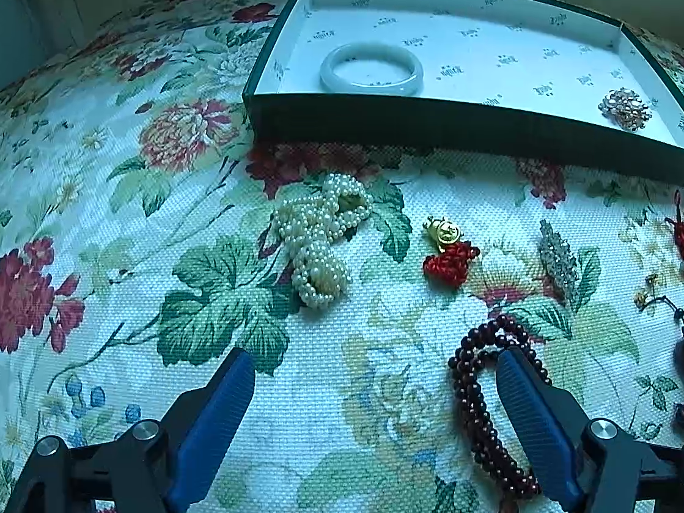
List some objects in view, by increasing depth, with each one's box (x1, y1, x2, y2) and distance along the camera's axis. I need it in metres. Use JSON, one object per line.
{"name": "red knotted charm", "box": [423, 241, 480, 289], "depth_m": 0.161}
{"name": "white pearl necklace", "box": [273, 174, 373, 308], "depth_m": 0.162}
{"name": "white jade bangle", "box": [320, 42, 423, 96], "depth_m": 0.220}
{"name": "silver rhinestone brooch", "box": [599, 88, 652, 131], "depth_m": 0.225}

